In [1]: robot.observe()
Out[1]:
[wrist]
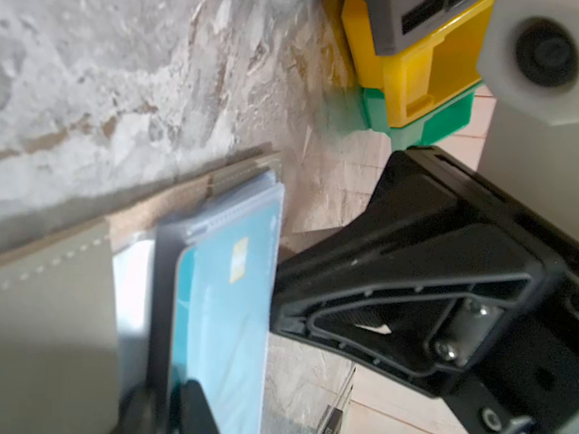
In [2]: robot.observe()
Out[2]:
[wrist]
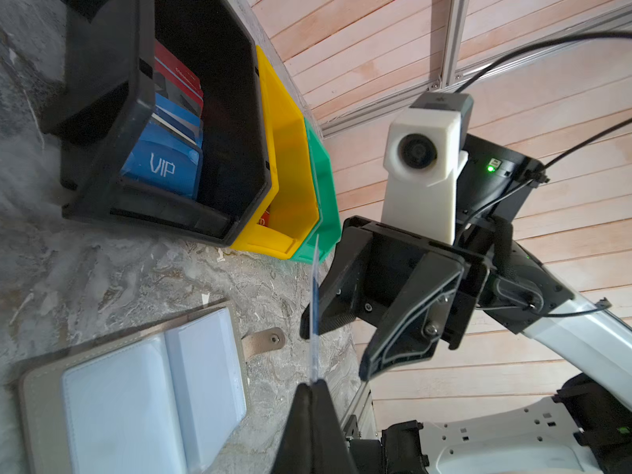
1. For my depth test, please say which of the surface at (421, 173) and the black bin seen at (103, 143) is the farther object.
The surface at (421, 173)
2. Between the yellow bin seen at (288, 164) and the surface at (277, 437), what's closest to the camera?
The surface at (277, 437)
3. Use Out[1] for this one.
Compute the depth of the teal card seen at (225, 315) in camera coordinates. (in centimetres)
11.4 centimetres
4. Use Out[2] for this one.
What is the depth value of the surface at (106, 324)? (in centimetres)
15.8 centimetres
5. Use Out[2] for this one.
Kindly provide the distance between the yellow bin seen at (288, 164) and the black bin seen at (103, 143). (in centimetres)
25.0 centimetres
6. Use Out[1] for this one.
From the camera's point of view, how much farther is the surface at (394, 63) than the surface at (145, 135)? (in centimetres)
13.4 centimetres
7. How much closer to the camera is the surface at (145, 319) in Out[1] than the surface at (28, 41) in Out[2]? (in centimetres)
6.2 centimetres
